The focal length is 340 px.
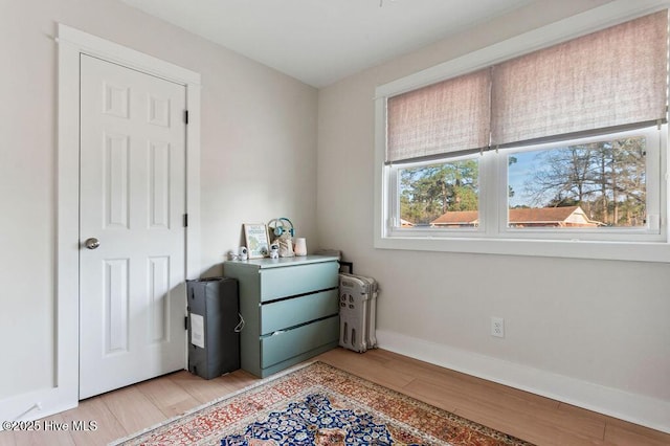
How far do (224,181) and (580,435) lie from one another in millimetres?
2711

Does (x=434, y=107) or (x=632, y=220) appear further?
(x=434, y=107)

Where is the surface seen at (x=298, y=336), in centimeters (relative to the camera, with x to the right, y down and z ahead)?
(-27, 86, 255)

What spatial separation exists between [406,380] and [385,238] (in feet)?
3.64

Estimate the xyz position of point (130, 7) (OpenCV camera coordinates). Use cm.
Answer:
(-131, -138, 216)

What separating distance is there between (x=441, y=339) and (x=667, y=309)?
50.8 inches

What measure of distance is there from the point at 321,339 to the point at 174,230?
141 centimetres

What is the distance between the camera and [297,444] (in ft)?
5.23

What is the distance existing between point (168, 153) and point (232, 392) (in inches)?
65.0

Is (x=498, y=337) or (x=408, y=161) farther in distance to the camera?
(x=408, y=161)

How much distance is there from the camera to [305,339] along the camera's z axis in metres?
2.60

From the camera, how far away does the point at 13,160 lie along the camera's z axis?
1.76m

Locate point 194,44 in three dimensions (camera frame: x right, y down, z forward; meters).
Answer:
(-1.04, -1.32, 2.49)

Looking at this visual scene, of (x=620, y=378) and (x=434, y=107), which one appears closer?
(x=620, y=378)

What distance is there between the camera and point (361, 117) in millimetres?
3061

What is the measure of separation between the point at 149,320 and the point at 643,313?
2.94 meters

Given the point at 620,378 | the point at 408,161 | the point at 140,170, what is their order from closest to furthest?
the point at 620,378 < the point at 140,170 < the point at 408,161

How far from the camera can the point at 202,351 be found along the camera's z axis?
2287 mm

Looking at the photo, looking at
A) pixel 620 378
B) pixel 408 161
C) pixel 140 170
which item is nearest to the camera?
pixel 620 378

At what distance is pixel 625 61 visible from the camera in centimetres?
185

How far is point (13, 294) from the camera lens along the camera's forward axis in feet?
5.76

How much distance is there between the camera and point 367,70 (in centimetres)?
302

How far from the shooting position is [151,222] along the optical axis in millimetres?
2273
